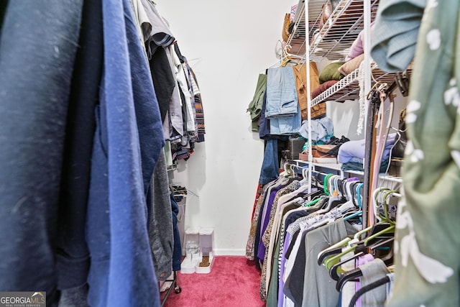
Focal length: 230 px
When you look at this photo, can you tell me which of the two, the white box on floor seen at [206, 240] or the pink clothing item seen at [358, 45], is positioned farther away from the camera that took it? the white box on floor
